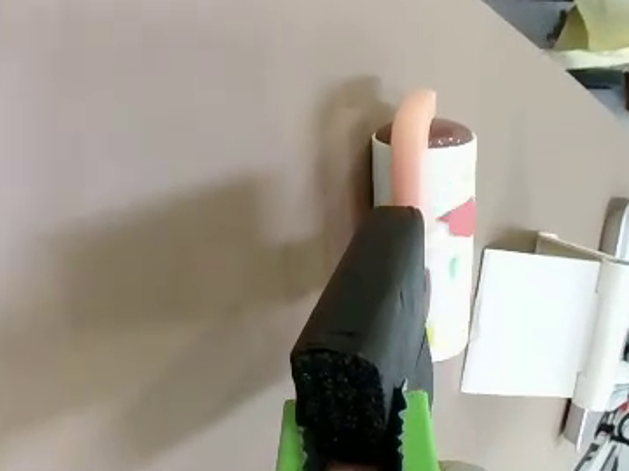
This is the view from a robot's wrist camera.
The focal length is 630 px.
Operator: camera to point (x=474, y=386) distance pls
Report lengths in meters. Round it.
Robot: 0.42 m
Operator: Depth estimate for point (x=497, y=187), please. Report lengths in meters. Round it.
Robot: 0.40 m
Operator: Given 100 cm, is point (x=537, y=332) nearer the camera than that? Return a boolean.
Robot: True
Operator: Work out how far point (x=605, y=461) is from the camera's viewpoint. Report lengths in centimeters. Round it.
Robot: 246 cm
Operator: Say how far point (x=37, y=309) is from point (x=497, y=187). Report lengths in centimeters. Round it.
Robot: 32 cm
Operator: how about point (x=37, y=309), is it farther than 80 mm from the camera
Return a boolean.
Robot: True
